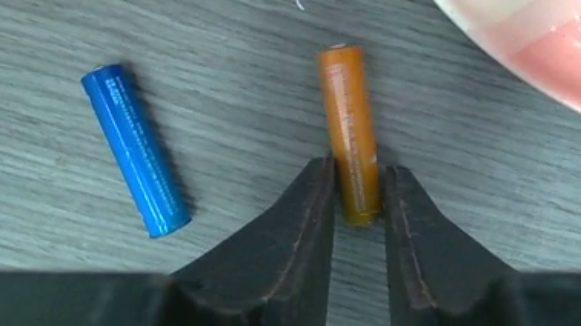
**Question:** will need to grip the blue battery at column 128, row 131, how wide is it
(in m)
**Answer:** 0.010 metres

**Question:** How much length does the blue battery at column 128, row 131 have (m)?
**Answer:** 0.042 metres

**Question:** What length does the orange battery at column 340, row 65 have (m)?
**Answer:** 0.043 metres

**Question:** How far off is the blue battery at column 128, row 131 from whoever took this picture (m)?
**Answer:** 0.141 metres

**Question:** Kindly provide the distance between the orange battery at column 340, row 65 and the blue battery at column 128, row 131. (in m)
**Answer:** 0.052 metres

